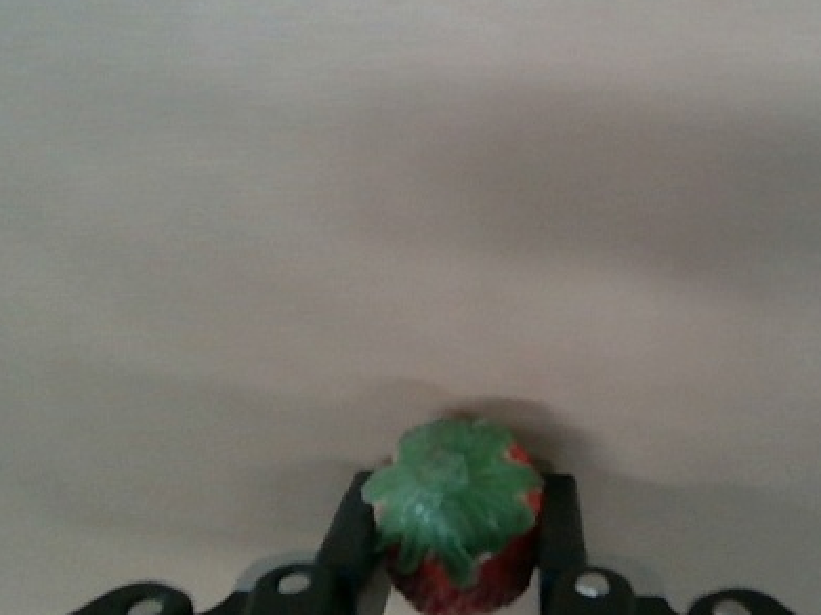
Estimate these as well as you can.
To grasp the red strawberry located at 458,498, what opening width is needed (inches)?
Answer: approx. 1.1 in
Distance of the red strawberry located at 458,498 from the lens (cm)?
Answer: approx. 13.3 cm
